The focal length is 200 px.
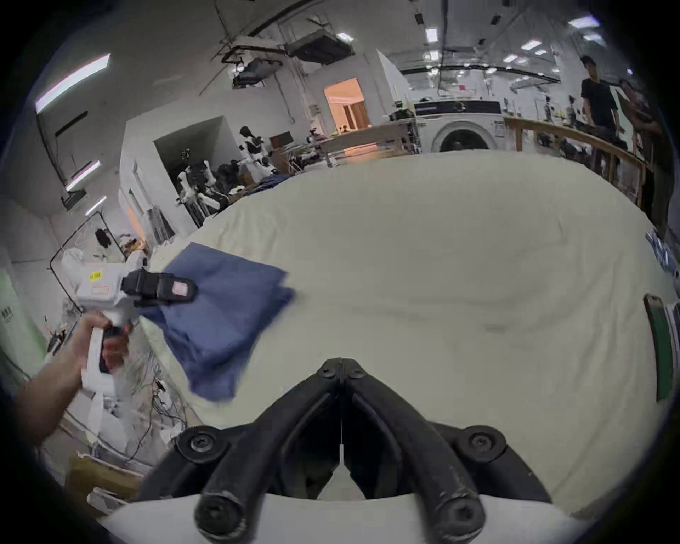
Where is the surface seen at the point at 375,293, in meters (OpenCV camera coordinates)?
(0.040, 0.025, 0.226)

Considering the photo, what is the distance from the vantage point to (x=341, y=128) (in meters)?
5.381

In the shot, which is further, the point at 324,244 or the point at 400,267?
the point at 324,244

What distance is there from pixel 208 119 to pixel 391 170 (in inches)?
198.55

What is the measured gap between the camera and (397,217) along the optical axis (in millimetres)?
351

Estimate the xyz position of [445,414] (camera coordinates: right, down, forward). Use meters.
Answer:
(0.076, 0.103, 0.109)

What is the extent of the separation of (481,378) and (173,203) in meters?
4.565

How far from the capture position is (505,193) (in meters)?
0.320

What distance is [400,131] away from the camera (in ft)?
3.818

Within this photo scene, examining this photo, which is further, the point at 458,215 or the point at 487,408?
the point at 458,215

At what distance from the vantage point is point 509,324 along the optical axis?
141 millimetres

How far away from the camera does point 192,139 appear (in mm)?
3494

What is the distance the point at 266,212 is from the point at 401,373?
64.2 cm

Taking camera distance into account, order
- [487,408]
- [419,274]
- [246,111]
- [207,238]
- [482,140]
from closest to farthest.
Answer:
[487,408] → [419,274] → [207,238] → [482,140] → [246,111]

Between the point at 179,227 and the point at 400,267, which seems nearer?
the point at 400,267

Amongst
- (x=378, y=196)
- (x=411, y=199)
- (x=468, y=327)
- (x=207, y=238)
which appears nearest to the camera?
(x=468, y=327)

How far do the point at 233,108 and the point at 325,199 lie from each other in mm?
5529

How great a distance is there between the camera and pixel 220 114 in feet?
10.610

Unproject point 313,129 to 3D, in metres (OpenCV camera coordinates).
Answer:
(-0.510, -2.754, 3.239)

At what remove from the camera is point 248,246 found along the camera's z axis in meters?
0.454

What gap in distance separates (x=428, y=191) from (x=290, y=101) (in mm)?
6471

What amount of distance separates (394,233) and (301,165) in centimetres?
433.7

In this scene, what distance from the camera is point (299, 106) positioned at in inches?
176.27
